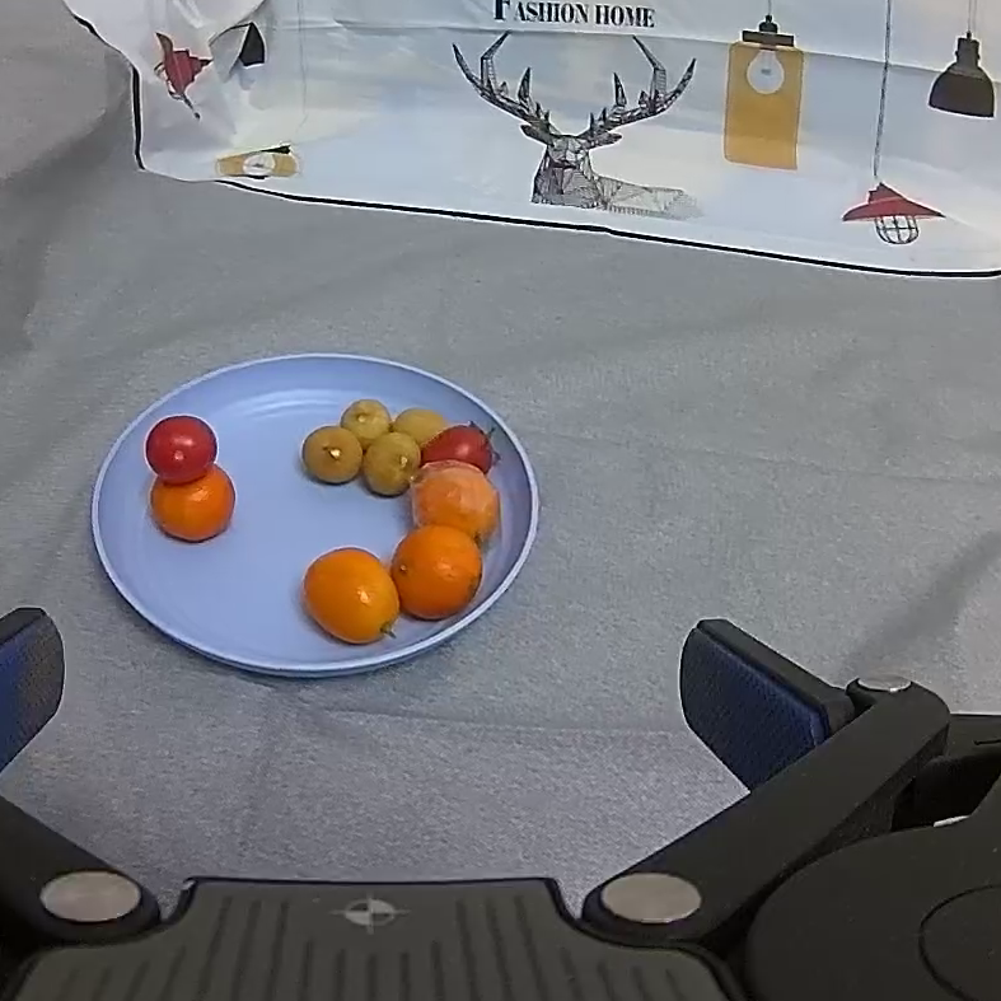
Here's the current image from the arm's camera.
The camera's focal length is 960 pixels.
direction to move the orange at (350, 592) to reach the small red tomato at (179, 443), left or right: left
The answer for where the light blue plate at (229, 598) is vertically in the image relative to the small red tomato at (179, 443) is down.
To get to the spot where the light blue plate at (229, 598) is, the orange at (350, 592) should go, by the camera's axes, 52 mm left, 9 mm down and 26 mm forward.
